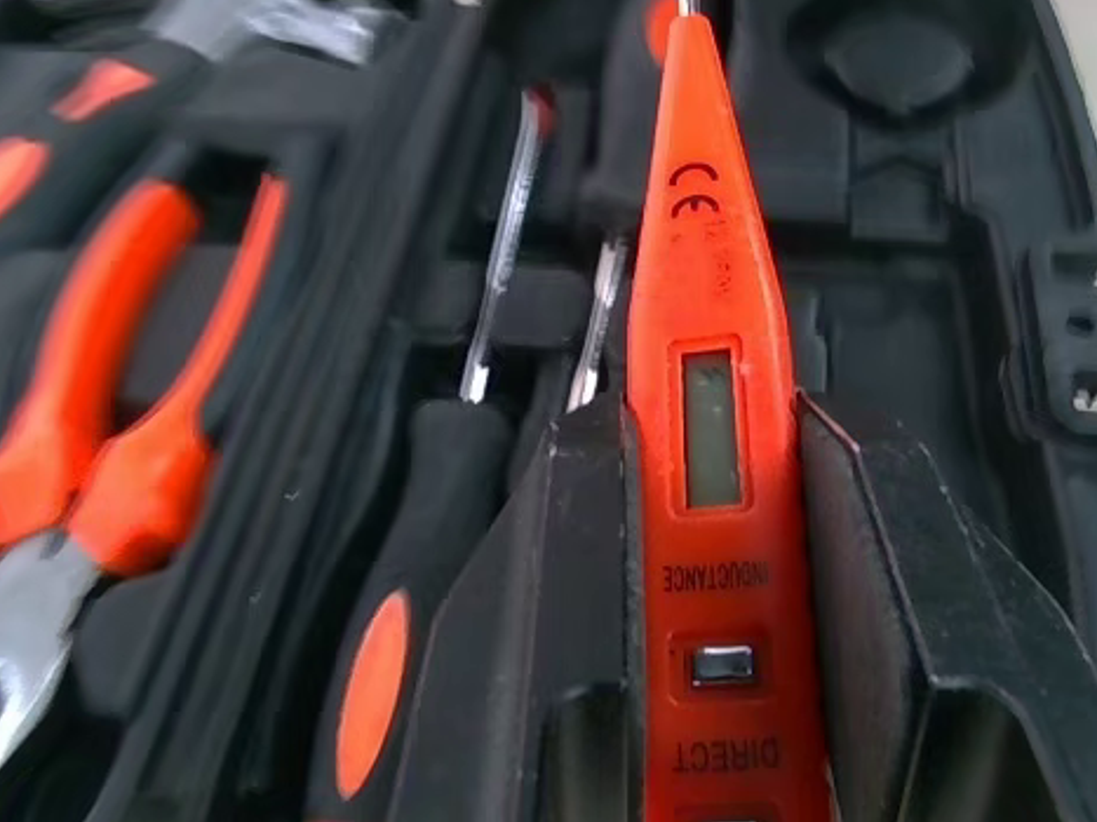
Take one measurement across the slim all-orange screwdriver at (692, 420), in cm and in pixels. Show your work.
Real size ≈ 1.5 cm
Opposite edges: (638, 422), (793, 418)
Size in the image = √((793 - 638)² + (422 - 418)²) = 155 px
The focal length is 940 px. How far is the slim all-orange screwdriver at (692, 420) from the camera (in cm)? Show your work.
Distance from the camera = focal length × real size / size in the image = 940 × 1.5 / 155 = 9.1 cm
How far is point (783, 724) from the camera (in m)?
0.078
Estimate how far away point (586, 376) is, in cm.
17.7
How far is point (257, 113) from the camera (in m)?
0.220
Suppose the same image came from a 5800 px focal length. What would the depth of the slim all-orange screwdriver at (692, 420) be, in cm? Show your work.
Distance from the camera = focal length × real size / size in the image = 5800 × 1.5 / 155 = 56.1 cm
